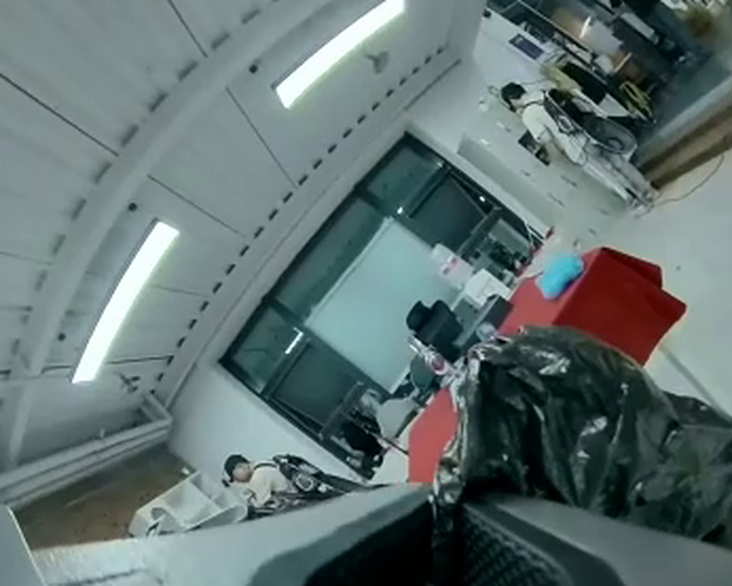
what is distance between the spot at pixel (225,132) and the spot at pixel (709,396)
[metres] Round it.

3.1 m

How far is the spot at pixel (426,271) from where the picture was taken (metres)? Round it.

3.8 m

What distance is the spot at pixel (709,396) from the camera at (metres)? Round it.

0.6 m

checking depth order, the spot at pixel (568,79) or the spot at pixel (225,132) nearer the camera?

the spot at pixel (225,132)

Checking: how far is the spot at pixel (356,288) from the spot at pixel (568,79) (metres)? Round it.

3.8 m

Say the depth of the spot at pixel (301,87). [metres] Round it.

2.0 m

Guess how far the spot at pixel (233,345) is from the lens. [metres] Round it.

4.0 m

